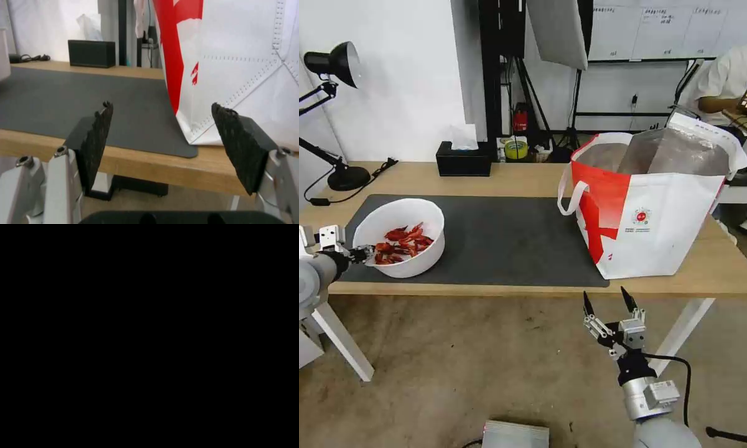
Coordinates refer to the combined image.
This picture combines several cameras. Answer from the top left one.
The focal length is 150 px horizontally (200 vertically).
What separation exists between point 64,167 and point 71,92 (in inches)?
15.60

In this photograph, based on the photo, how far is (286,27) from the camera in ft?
0.602

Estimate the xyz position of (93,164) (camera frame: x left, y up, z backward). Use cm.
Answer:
(3.6, -2.6, -9.5)

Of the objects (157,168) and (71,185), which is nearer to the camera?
(71,185)

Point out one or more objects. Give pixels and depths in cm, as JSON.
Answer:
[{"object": "bag", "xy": [243, 62], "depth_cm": 19.5}]

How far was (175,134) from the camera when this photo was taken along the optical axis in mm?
256

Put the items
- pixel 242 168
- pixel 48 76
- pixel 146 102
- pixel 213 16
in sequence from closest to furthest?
pixel 242 168, pixel 213 16, pixel 146 102, pixel 48 76

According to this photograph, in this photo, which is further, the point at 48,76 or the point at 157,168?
the point at 48,76

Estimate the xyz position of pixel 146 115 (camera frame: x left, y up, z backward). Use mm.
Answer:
(9, -7, -315)

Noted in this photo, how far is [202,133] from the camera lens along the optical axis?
0.222 meters

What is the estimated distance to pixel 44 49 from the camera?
2.972ft

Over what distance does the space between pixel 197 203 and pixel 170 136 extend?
3.506 ft

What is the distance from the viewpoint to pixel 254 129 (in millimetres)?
95

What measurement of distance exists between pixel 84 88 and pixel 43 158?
0.253 m

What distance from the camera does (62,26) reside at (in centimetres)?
85.6

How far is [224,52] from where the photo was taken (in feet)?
0.646

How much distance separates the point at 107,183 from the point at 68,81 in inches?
30.63

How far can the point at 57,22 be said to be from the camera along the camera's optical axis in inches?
33.66
